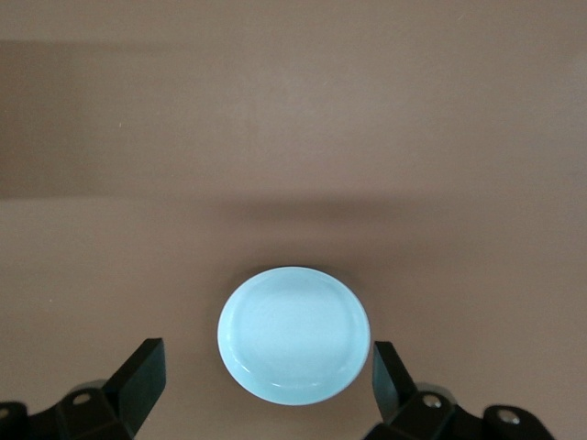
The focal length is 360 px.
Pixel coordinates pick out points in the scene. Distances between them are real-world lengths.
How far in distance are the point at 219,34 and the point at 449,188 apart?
312 mm

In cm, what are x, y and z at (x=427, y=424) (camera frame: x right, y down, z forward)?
(3.6, 5.5, 9.5)

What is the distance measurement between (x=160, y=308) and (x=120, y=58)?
0.30m

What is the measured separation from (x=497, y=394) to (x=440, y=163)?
1.022ft

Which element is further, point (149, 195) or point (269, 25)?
point (149, 195)

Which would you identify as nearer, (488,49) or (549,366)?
(488,49)

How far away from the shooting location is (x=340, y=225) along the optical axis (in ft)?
1.39

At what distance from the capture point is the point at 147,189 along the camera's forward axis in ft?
1.39

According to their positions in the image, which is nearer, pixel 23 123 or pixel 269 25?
pixel 269 25

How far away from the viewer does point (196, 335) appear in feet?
1.50

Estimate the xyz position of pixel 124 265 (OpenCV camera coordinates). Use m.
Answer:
(-0.214, 0.055, 0.441)

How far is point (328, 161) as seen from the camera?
0.41 m

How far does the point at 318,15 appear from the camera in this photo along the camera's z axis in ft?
1.25

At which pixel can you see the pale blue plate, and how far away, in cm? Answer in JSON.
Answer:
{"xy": [294, 335], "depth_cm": 45.0}

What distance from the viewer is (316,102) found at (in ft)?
1.30

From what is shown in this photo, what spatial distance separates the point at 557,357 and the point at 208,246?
45.9 centimetres

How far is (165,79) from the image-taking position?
39.8 cm

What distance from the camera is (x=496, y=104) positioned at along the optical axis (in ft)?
1.28
